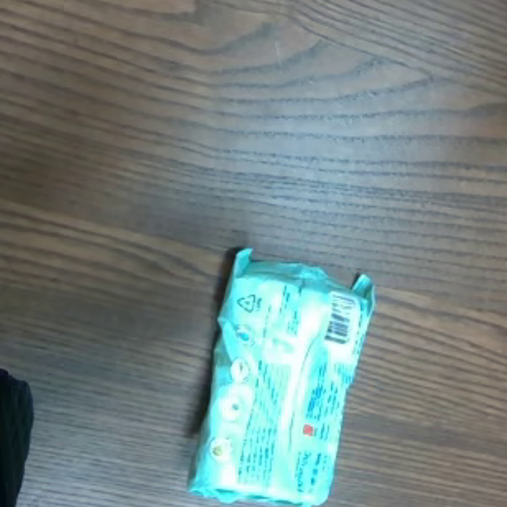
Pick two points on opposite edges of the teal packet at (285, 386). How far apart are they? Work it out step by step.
Actual size ≈ 6.7 cm
Endpoints: (215, 370), (345, 400)
Size in the image = √((345 − 215)² + (400 − 370)²) = 133 px
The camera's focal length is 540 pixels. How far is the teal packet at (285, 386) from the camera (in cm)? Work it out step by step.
Distance from the camera = focal length × actual size / size in the image = 540 × 6.7 / 133 = 27.2 cm
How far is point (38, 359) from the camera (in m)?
0.271
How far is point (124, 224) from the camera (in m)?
0.273
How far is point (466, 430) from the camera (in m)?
0.315
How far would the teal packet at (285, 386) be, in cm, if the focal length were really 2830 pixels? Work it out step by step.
Distance from the camera = focal length × actual size / size in the image = 2830 × 6.7 / 133 = 142.6 cm
